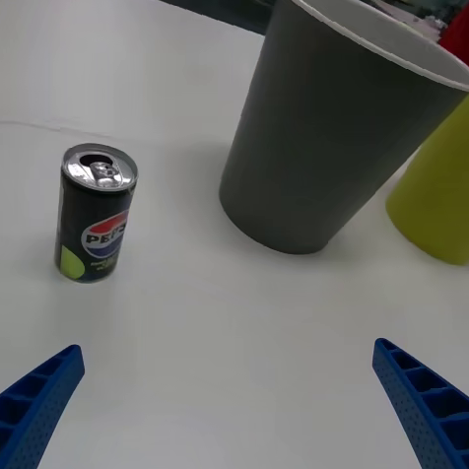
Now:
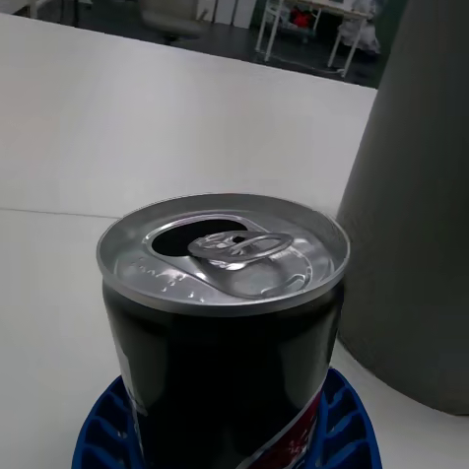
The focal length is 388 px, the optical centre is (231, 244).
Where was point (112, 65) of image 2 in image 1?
[77, 6]
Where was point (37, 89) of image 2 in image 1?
[20, 26]
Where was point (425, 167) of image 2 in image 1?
[263, 121]
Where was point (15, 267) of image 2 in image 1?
[41, 160]
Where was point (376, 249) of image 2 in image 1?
[245, 162]
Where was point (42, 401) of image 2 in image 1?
hidden
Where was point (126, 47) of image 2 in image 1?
out of view
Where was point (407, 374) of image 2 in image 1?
[258, 229]
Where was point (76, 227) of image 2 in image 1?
[73, 140]
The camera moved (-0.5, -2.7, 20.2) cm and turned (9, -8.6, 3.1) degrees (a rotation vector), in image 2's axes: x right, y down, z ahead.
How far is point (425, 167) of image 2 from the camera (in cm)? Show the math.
Match in image 1: (263, 121)
Lens distortion: small
With the camera's turn undone = (263, 121) rotated by (-9, 8.6, -3.1) degrees = (316, 180)
Parallax in x = 316 - 425 = -109 px
Pixels from centre = 316 - 231 = 85 px
Depth = (focal length * move right - pixels from centre * move ahead) / parallax = (388 * (-0.5) - 85 * 20.2) / (-109) = (-194 - 1717) / (-109) = -1911 / (-109) = 17.5 cm
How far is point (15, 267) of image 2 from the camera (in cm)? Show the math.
Match in image 1: (41, 160)
Lens distortion: small
With the camera's turn undone = (41, 160) rotated by (-9, 8.6, -3.1) degrees = (109, 233)
Parallax in x = 109 - 15 = 94 px
Pixels from centre = 109 - 231 = -122 px
Depth = (focal length * move right - pixels from centre * move ahead) / parallax = (388 * (-0.5) - (-122) * 20.2) / 94 = (-194 - (-2464.4)) / 94 = 2270.4 / 94 = 24.2 cm
